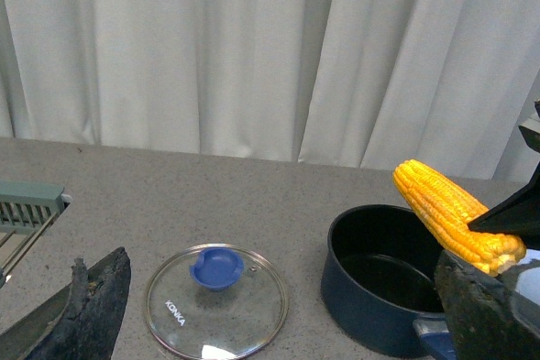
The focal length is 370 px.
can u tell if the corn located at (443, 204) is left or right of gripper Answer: Right.
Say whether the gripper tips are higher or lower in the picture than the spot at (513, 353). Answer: Higher.
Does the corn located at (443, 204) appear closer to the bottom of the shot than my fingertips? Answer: No.
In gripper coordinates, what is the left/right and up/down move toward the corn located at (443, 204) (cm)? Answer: Right: 15.2 cm; down: 8.6 cm.
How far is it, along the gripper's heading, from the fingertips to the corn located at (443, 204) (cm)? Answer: 17.4 cm.
